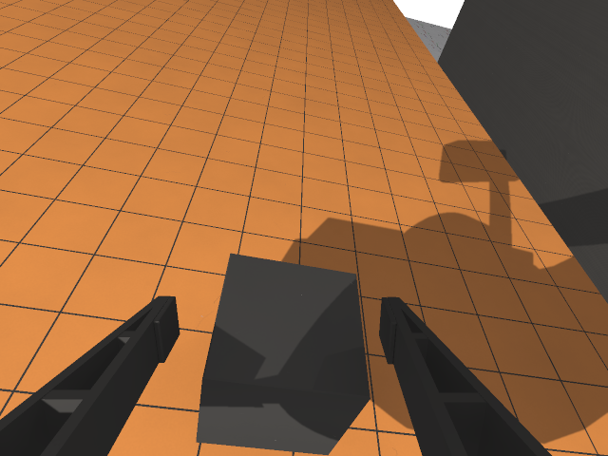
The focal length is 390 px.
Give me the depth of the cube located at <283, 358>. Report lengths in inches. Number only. 4.9
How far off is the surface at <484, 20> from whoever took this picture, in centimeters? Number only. 106.6
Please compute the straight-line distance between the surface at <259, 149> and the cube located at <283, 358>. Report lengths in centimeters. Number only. 22.0
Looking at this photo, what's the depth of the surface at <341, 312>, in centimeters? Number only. 14.4
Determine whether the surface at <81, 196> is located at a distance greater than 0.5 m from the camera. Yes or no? no
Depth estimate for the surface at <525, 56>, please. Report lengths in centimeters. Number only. 86.0
